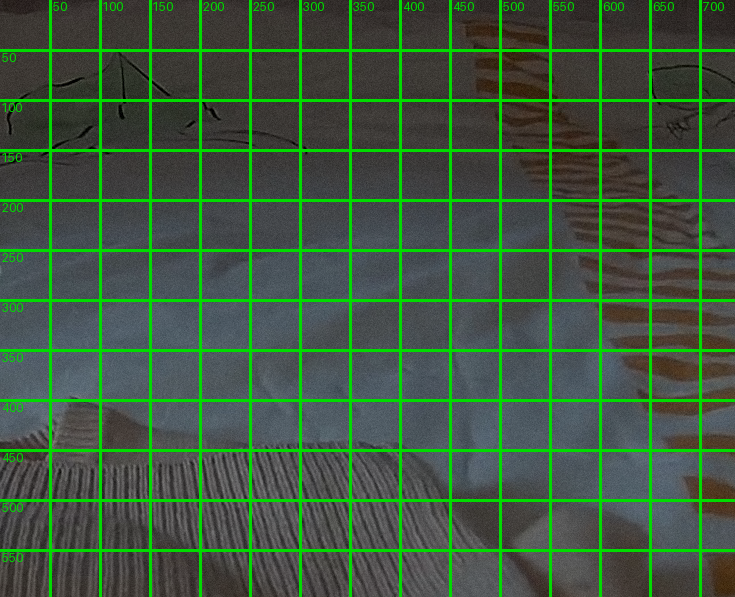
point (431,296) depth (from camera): 13.0 inches
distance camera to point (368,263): 14.7 inches
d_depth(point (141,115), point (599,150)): 4.6 inches
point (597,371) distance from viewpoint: 11.3 inches
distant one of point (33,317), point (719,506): point (33,317)
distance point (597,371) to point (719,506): 3.5 inches
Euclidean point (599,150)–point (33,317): 20.4 inches
